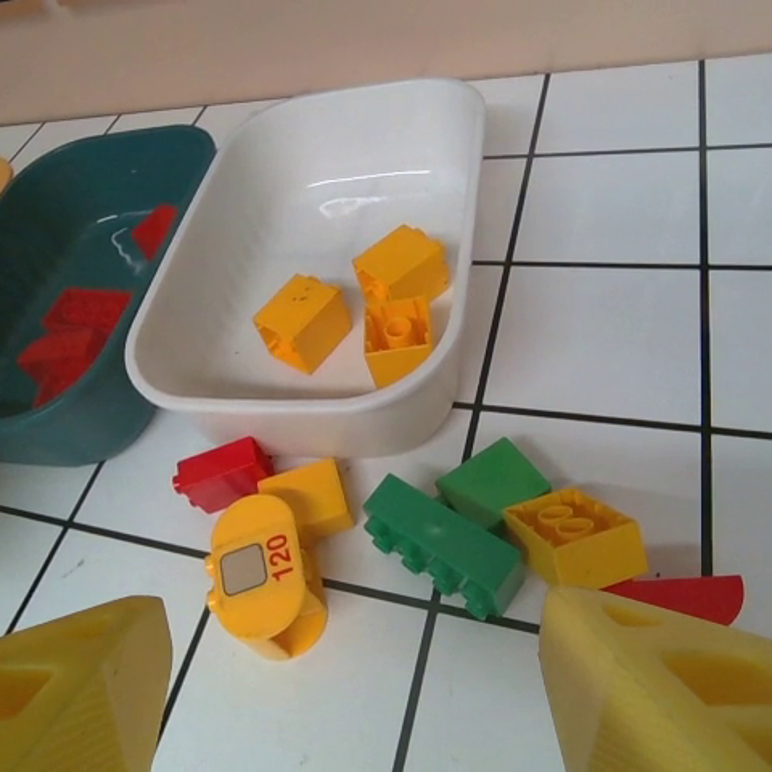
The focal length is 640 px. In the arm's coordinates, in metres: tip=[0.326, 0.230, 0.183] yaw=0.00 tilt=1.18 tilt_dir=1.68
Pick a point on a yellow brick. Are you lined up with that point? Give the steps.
Yellow brick: at (579, 542)
Going straight down, the gripper lands: below the image
Error right in the image: about 0.049 m
Error up in the image: about 0.065 m
Image right, in the arm's axes = (cos(yaw), sin(yaw)) = (cos(0.00), sin(0.00)) = (1.000, 0.000)
Image up, in the arm's axes = (-sin(yaw), cos(yaw)) = (0.000, 1.000)
Move = error right * image right + error up * image up = 0.049 * (1.000, 0.000) + 0.065 * (0.000, 1.000) = (0.049, 0.065) m
Goal = tip + move = (0.326, 0.230) + (0.049, 0.065) = (0.375, 0.295) m
Distance to move = sqrt(0.049^2 + 0.065^2) = 0.081 m
Lined up (within 0.02 m)? 0.081 >= 0.02, so no
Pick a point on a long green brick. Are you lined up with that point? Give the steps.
Long green brick: at (468, 562)
Going straight down, the gripper lands: below the image
Error right in the image: about 0.011 m
Error up in the image: about 0.071 m
Image right, in the arm's axes = (cos(yaw), sin(yaw)) = (cos(0.00), sin(0.00)) = (1.000, 0.000)
Image up, in the arm's axes = (-sin(yaw), cos(yaw)) = (0.000, 1.000)
Move = error right * image right + error up * image up = 0.011 * (1.000, 0.000) + 0.071 * (0.000, 1.000) = (0.011, 0.071) m
Goal = tip + move = (0.326, 0.230) + (0.011, 0.071) = (0.337, 0.301) m
Distance to move = sqrt(0.011^2 + 0.071^2) = 0.072 m
Lined up (within 0.02 m)? 0.072 >= 0.02, so no
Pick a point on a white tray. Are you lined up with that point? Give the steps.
White tray: at (325, 172)
Going straight down, the gripper lands: below the image
Error right in the image: about -0.046 m
Error up in the image: about 0.363 m
Image right, in the arm's axes = (cos(yaw), sin(yaw)) = (cos(0.00), sin(0.00)) = (1.000, 0.000)
Image up, in the arm's axes = (-sin(yaw), cos(yaw)) = (0.000, 1.000)
Move = error right * image right + error up * image up = -0.046 * (1.000, 0.000) + 0.363 * (0.000, 1.000) = (-0.046, 0.363) m
Goal = tip + move = (0.326, 0.230) + (-0.046, 0.363) = (0.280, 0.593) m
Distance to move = sqrt((-0.046)^2 + 0.363^2) = 0.366 m
Lined up (within 0.02 m)? 0.366 >= 0.02, so no
